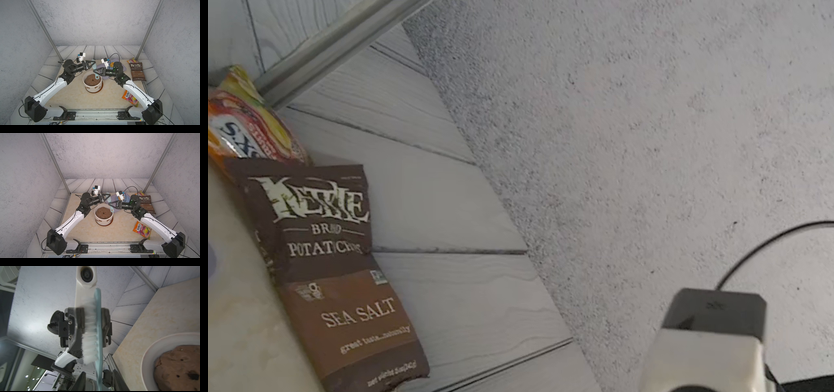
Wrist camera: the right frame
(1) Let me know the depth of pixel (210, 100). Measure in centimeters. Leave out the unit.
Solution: 65.5
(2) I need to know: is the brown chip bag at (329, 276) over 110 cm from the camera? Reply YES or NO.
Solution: NO.
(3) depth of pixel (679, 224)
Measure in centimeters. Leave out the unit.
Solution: 77.8
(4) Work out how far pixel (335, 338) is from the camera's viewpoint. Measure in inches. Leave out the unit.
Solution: 23.5
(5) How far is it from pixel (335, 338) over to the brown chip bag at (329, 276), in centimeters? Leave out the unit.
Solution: 6.9
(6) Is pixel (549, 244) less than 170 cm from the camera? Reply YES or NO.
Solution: YES.
